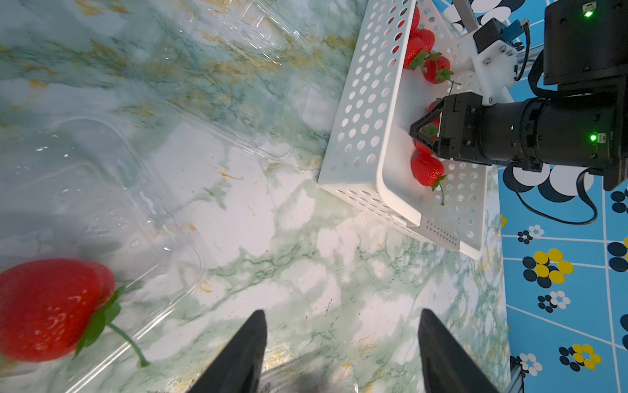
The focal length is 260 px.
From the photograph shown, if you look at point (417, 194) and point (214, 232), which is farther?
point (417, 194)

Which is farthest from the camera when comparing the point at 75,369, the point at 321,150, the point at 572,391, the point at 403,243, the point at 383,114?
the point at 572,391

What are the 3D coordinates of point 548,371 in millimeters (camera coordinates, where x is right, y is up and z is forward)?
(559, -391, 588)

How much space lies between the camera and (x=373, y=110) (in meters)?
0.210

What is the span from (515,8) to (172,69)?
2.105 feet

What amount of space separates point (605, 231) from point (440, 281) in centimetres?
44.8

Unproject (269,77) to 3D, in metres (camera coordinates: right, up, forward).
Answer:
(-0.037, 0.096, 0.219)

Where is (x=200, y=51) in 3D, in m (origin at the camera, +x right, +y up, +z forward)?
(-0.081, 0.098, 0.186)

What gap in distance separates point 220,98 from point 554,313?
813 millimetres

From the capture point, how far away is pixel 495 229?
567 millimetres

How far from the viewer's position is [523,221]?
0.617 metres

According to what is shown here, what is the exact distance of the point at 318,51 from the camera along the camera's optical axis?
0.829 ft

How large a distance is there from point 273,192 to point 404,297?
226 mm

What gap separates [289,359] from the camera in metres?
0.227

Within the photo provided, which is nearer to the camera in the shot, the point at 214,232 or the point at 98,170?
the point at 98,170

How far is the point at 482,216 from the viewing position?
0.299 meters

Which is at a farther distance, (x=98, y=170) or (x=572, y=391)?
(x=572, y=391)

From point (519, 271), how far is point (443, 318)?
0.396m

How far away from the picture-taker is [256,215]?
21.1cm

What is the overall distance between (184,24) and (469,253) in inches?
12.52

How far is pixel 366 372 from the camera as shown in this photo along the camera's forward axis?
0.934 feet

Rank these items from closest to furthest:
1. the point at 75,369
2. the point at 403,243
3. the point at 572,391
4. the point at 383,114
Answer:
the point at 75,369 < the point at 383,114 < the point at 403,243 < the point at 572,391

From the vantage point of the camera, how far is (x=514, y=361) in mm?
637
